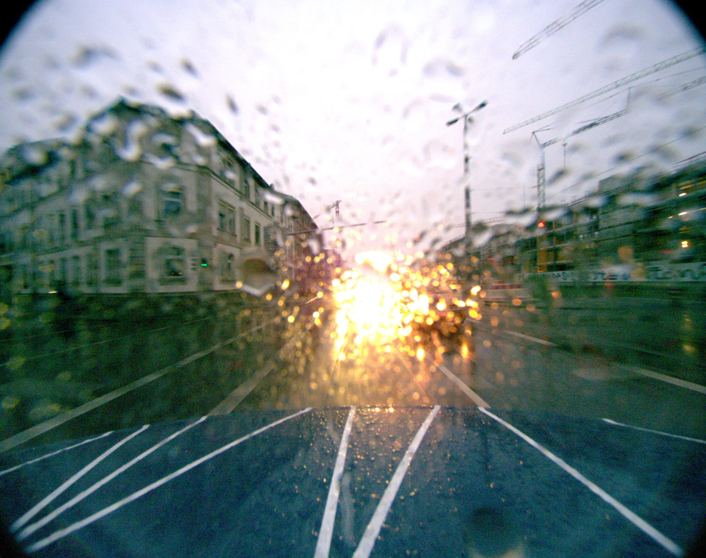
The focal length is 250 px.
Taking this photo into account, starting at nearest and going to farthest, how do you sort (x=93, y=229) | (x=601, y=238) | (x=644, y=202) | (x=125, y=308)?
(x=125, y=308) < (x=93, y=229) < (x=644, y=202) < (x=601, y=238)

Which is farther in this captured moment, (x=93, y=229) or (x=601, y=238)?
(x=601, y=238)

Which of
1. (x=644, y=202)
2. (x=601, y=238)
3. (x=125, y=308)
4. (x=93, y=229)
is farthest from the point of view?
(x=601, y=238)

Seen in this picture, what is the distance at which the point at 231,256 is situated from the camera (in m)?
19.8

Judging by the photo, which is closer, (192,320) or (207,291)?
(192,320)

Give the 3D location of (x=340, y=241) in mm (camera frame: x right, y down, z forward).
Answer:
(-4362, -12316, 75642)

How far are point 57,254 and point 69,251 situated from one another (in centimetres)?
282

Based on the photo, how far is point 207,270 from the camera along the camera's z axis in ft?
53.8

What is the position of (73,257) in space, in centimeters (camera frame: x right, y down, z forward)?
(-2179, -191, 1921)

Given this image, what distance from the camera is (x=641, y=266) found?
107 ft

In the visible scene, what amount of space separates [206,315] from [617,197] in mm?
64003

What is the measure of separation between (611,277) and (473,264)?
1476 inches

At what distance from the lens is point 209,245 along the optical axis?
54.2 feet

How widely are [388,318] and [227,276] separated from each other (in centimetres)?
1379

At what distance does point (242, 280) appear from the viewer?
69.2ft

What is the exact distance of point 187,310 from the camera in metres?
15.6

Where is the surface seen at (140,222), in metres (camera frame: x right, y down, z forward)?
(-12.69, -3.52, 14.72)

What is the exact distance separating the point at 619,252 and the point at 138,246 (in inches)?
2582

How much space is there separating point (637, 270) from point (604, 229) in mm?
16363

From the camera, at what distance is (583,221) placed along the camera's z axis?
50.1 meters

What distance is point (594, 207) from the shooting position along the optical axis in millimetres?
49645

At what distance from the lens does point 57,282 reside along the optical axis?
2023 centimetres
